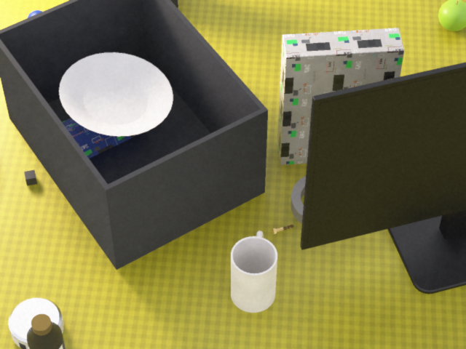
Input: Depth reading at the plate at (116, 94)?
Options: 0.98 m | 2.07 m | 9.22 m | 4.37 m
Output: 2.07 m
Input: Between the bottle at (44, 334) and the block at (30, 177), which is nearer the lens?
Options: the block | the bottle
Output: the bottle
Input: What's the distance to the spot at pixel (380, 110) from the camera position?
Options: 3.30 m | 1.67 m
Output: 1.67 m
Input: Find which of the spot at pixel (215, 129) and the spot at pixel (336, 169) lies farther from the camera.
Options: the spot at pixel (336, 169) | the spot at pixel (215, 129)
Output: the spot at pixel (215, 129)
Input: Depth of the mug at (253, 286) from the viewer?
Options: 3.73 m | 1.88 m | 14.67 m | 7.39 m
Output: 1.88 m
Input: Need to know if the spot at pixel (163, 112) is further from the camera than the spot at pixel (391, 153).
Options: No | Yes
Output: Yes
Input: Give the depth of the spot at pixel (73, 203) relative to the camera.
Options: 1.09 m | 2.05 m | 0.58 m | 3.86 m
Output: 2.05 m
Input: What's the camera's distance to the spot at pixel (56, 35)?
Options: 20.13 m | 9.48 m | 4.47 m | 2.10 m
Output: 2.10 m
